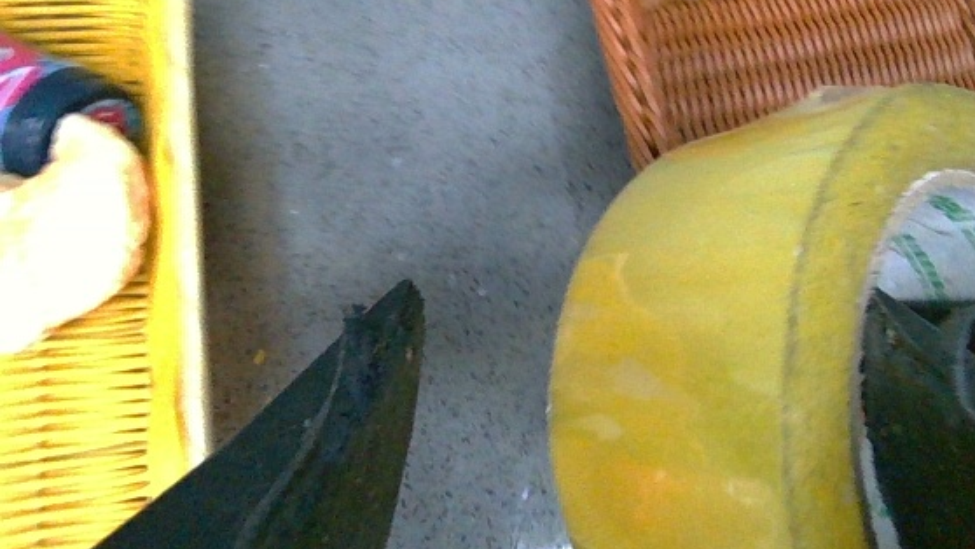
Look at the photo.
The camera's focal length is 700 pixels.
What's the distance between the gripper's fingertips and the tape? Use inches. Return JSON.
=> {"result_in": 0.9}
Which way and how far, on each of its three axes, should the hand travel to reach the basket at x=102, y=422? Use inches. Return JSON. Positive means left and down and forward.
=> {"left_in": 7.0, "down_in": 5.5, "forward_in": 3.8}
